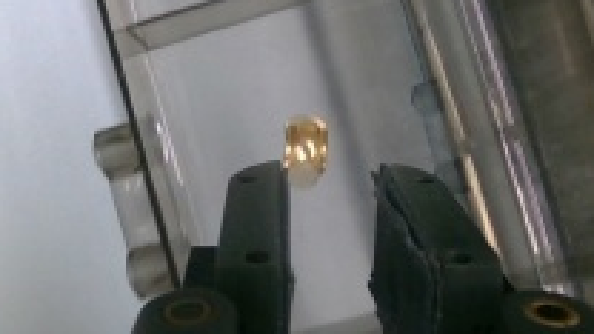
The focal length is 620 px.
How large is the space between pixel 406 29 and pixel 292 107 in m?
0.046

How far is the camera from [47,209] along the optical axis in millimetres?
204

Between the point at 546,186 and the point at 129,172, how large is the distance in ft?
0.453

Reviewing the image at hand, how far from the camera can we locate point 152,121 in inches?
8.10

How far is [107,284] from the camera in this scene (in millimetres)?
202

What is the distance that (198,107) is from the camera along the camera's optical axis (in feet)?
0.676

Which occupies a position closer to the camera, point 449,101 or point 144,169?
point 144,169

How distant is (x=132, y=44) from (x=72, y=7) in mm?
24

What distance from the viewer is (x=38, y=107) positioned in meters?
0.206

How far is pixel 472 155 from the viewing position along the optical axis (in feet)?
0.668

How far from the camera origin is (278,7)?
208mm

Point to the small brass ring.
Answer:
[306,147]

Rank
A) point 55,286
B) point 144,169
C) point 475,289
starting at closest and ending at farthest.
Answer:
point 475,289 < point 144,169 < point 55,286

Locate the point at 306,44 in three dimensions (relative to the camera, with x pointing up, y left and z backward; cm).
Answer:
(4.1, -0.3, -20.7)

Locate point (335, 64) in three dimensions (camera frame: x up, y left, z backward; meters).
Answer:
(0.034, -0.012, -0.207)

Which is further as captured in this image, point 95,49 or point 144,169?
point 95,49

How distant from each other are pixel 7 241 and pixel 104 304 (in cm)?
3.9

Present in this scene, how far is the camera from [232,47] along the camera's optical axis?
0.680 ft
